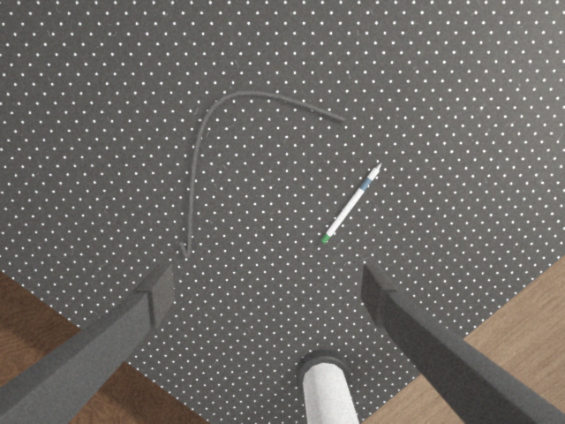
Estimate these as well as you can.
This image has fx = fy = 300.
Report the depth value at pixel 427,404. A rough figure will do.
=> 161cm
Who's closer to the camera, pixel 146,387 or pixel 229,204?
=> pixel 229,204
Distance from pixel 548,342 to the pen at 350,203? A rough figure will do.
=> 183cm
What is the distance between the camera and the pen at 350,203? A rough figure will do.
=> 43cm
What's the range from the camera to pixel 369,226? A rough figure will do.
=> 45cm
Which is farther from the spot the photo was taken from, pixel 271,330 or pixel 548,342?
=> pixel 548,342
